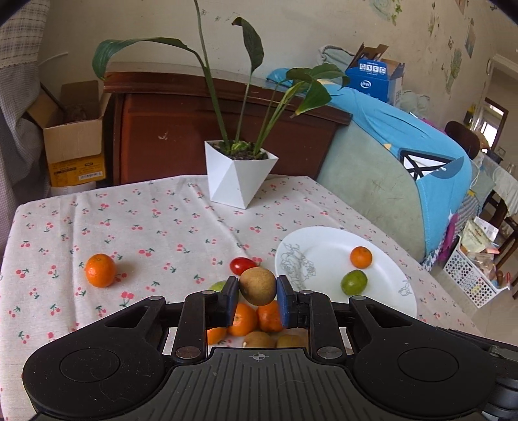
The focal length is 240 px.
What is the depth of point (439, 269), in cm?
102.6
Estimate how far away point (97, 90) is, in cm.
48.8
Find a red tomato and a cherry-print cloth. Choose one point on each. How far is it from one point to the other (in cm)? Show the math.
Red tomato: at (236, 266), depth ≈ 25.4 cm
Cherry-print cloth: at (171, 243), depth ≈ 26.9 cm
Gap in the image plane ≈ 8.1 cm
Depth gap = 26.9 − 25.4 = 1.5 cm
Straight-line distance = √(gap in the image plane² + depth gap²) = √(8.1² + 1.5²) = 8.2 cm
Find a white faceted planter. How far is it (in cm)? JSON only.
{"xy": [234, 181], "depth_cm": 33.3}
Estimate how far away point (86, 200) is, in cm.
27.3
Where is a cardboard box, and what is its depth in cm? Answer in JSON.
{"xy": [376, 76], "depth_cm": 50.8}
